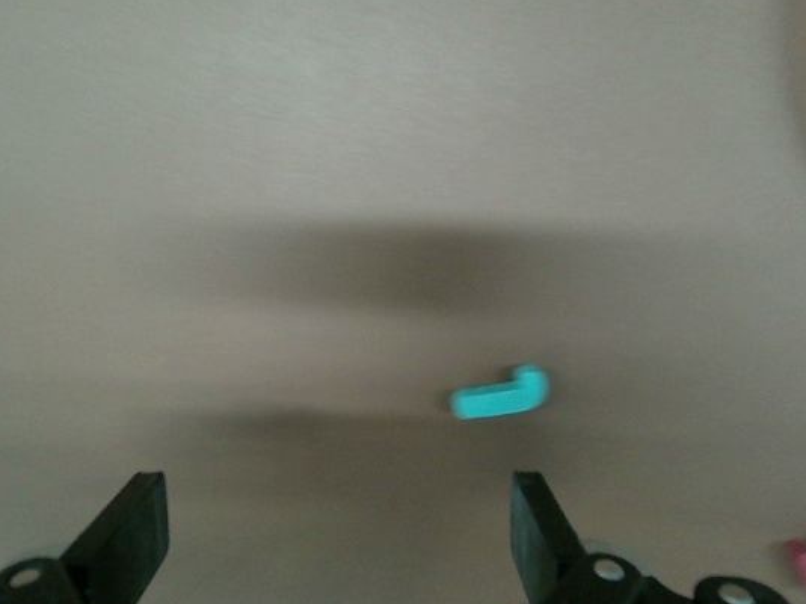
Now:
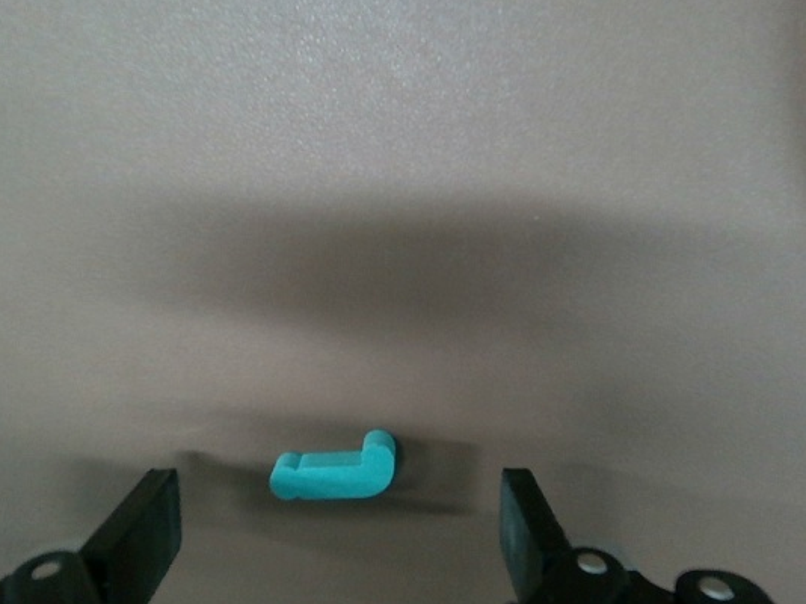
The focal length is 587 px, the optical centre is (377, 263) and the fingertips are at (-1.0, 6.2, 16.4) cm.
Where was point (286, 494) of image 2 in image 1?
[468, 415]
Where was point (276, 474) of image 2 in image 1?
[460, 402]
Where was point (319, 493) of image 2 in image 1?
[493, 411]
